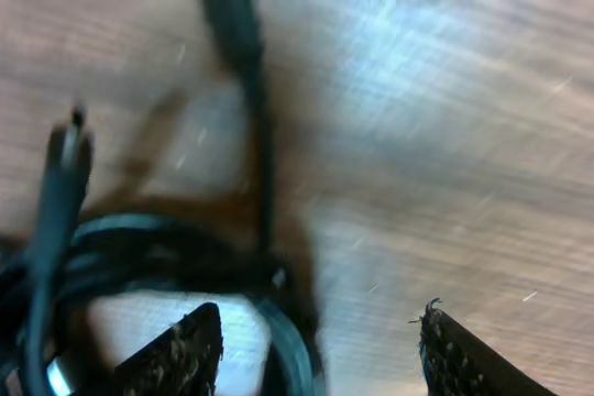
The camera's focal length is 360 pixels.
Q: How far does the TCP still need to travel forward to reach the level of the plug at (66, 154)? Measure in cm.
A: 2.6 cm
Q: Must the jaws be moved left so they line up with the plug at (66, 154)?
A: Yes
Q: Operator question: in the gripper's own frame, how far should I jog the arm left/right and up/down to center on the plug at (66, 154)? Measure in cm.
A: 7.4 cm to the left, then 3.9 cm up
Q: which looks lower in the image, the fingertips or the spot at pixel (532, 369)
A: The spot at pixel (532, 369)
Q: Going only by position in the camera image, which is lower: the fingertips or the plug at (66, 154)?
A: The fingertips
